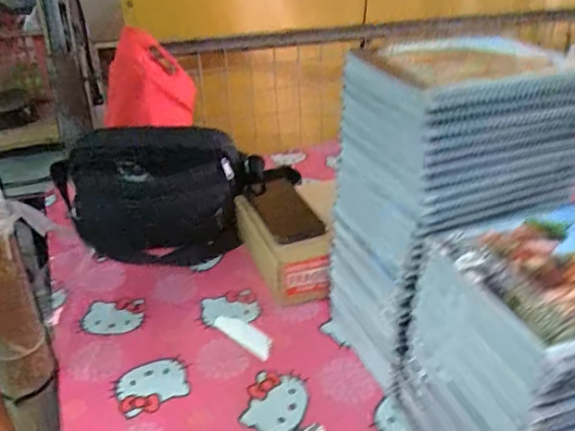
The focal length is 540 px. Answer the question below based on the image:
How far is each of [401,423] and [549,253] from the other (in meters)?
0.251

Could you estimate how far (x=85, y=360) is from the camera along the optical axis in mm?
653

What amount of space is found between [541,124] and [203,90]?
0.855 m

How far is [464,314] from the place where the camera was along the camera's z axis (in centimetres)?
42.1

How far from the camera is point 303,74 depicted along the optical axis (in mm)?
1263

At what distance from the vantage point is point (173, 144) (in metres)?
0.840

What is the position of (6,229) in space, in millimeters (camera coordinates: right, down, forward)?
(-273, 14, 530)

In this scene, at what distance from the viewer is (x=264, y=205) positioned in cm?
87.7

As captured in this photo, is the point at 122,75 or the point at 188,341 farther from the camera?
the point at 122,75

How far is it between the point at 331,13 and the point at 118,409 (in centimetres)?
107.3

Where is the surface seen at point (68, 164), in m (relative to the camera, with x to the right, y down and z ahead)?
(-0.334, -0.078, 0.828)

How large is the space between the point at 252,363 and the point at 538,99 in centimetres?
41.9

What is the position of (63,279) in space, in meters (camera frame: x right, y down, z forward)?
(-0.328, 0.094, 0.796)

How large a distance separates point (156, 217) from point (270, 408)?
1.289 ft

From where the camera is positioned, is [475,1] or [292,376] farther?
[475,1]

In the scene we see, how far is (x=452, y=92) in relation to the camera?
426 millimetres

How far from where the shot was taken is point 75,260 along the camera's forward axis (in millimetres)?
826

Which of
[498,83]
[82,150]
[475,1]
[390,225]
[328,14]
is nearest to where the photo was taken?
[498,83]

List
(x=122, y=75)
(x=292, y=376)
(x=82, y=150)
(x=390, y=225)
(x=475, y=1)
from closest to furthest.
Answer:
(x=390, y=225) < (x=292, y=376) < (x=82, y=150) < (x=122, y=75) < (x=475, y=1)

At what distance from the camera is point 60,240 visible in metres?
0.842

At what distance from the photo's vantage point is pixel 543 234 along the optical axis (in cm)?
45.3

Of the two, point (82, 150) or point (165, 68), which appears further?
point (165, 68)

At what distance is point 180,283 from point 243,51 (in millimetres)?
584
